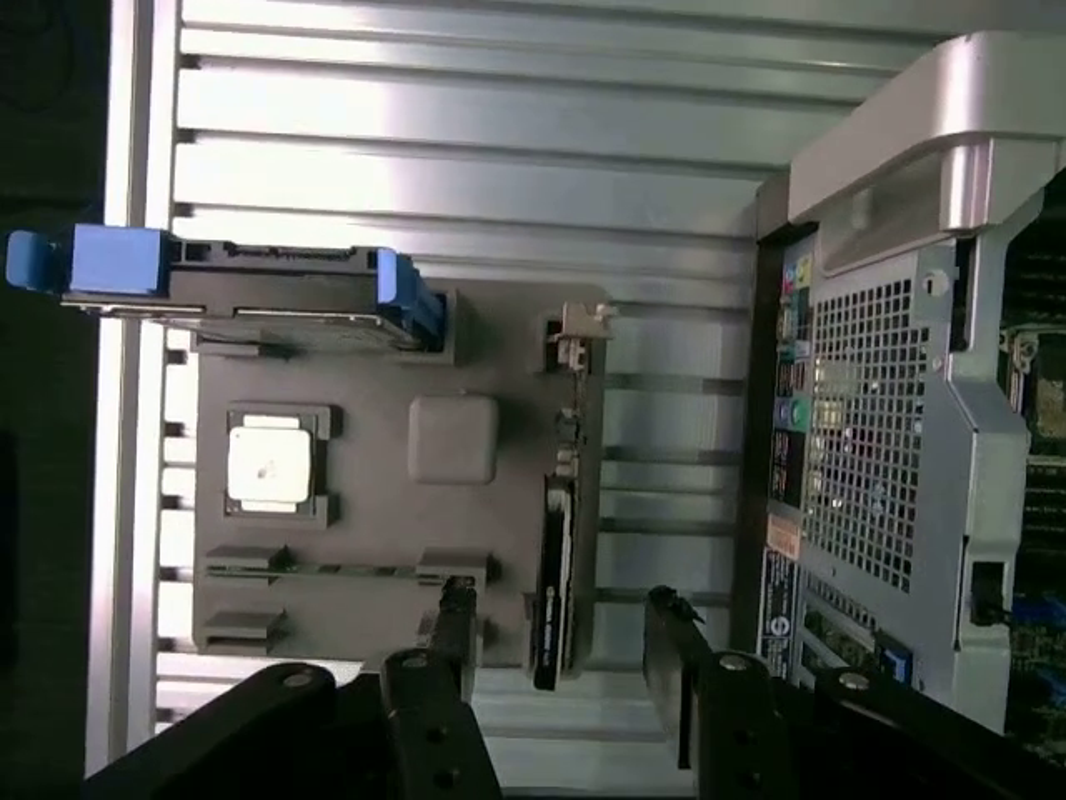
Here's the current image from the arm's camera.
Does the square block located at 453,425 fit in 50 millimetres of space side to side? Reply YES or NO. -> YES.
